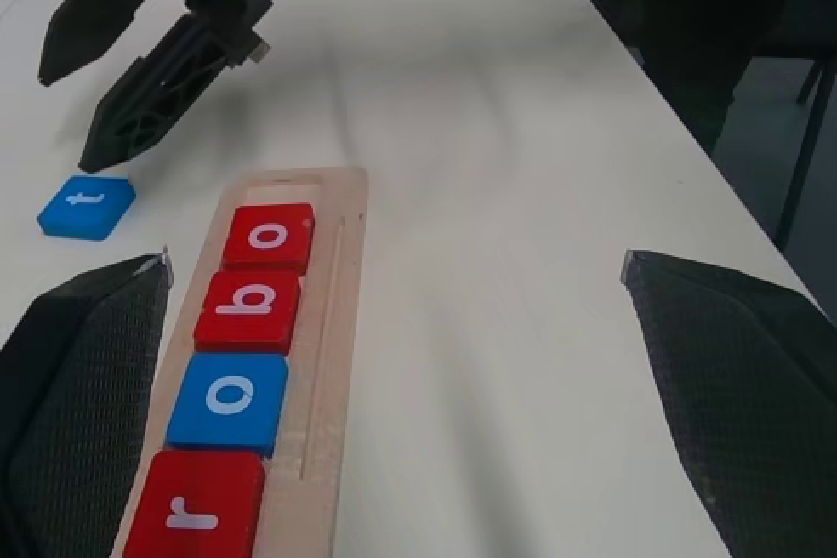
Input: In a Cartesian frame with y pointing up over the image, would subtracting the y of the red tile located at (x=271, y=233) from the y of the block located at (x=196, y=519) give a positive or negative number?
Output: negative
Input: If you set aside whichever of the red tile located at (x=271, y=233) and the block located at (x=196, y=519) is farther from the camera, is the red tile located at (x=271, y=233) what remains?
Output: no
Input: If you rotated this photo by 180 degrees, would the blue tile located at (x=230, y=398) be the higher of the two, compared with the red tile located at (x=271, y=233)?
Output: yes
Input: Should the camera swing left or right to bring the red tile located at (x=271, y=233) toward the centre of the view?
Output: left
